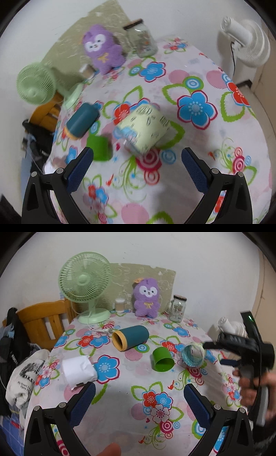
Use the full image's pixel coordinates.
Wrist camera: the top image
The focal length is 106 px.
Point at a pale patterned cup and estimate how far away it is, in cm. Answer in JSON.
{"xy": [146, 125], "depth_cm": 14.5}
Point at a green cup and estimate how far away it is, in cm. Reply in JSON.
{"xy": [99, 149], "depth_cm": 19.1}
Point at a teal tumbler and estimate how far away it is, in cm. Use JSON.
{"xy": [81, 120], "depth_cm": 26.2}
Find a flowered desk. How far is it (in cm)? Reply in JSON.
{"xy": [198, 134], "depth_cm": 15.8}
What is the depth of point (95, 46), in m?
0.317
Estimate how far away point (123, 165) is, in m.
0.195
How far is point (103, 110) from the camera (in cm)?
30.1
